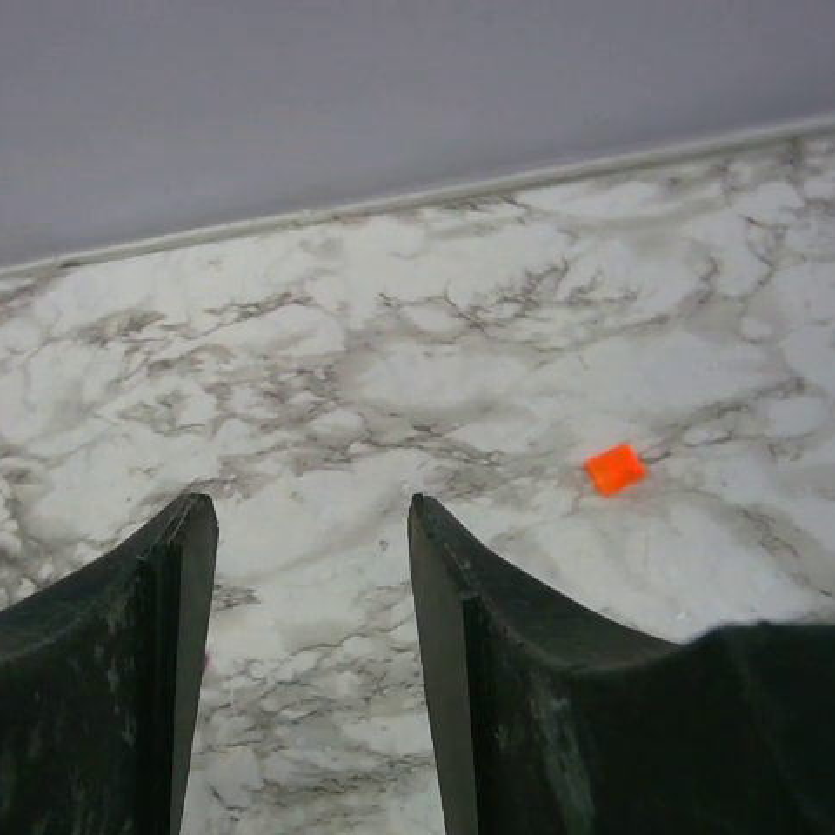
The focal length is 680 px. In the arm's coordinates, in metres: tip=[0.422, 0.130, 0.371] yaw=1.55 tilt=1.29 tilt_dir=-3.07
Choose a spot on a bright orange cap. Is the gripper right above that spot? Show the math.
Bright orange cap: at (614, 468)
Going straight down, the gripper lands at: (486, 647)
Error right in the image ≈ 0.097 m
Error up in the image ≈ 0.109 m
Image right, in the arm's axes = (cos(yaw), sin(yaw)) = (cos(1.55), sin(1.55)) = (0.021, 1.000)
Image up, in the arm's axes = (-sin(yaw), cos(yaw)) = (-1.000, 0.021)
Move = error right × image right + error up × image up = 0.097 × (0.021, 1.000) + 0.109 × (-1.000, 0.021) = (-0.107, 0.099) m
Target = tip + move = (0.422, 0.130) + (-0.107, 0.099) = (0.315, 0.229) m
Length of the move = √((-0.107)² + 0.099²) = 0.146 m
Lined up (within 0.02 m)? 0.146 ≥ 0.02, so no
